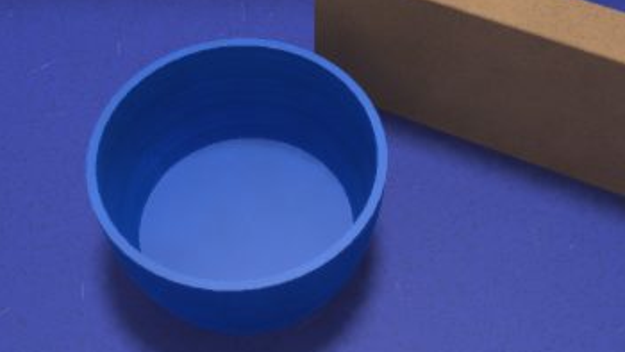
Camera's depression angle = 58 deg
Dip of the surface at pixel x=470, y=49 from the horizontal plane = 90 deg
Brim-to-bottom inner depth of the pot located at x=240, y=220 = 6.6 centimeters
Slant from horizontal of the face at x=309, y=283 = 89 deg
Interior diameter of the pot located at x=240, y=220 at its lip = 12.6 centimeters
